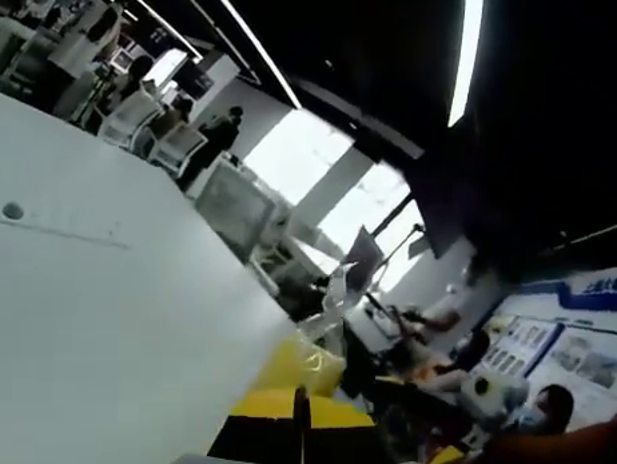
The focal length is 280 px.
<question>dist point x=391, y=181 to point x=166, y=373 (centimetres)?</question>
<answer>about 449 cm</answer>
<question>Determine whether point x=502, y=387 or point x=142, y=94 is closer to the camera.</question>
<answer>point x=502, y=387</answer>
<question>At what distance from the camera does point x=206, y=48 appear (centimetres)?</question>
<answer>about 488 cm</answer>
